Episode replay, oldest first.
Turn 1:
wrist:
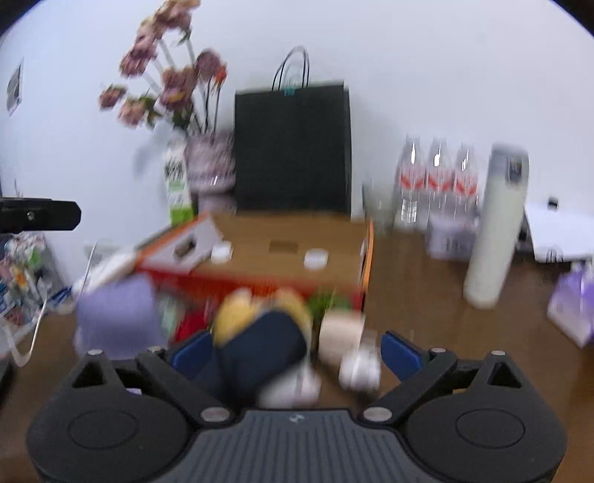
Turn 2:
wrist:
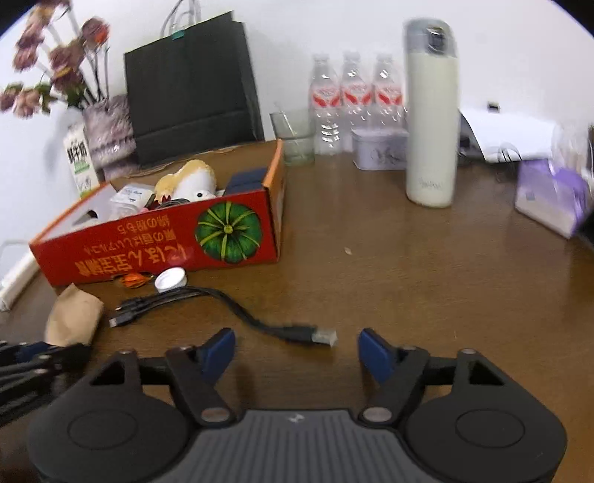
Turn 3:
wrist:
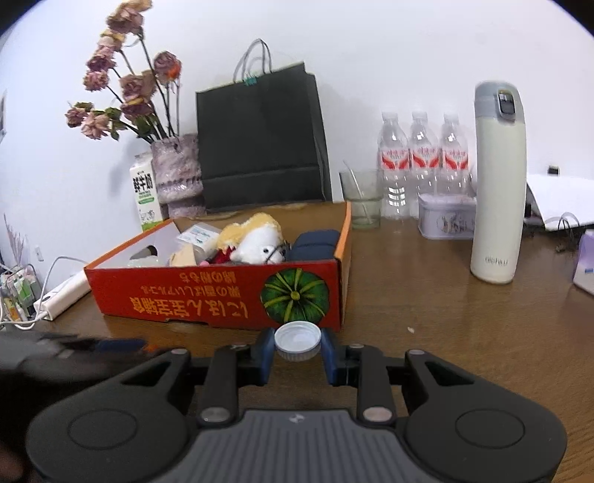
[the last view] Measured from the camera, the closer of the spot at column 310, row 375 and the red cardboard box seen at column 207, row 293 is the spot at column 310, row 375.
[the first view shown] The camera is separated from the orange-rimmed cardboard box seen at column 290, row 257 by 50.6 cm.
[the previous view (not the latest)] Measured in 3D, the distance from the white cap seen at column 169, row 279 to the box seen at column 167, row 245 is 3.0 cm.
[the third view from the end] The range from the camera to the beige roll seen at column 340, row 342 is 27.3 cm.
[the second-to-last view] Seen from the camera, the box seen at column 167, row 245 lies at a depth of 23.1 cm.
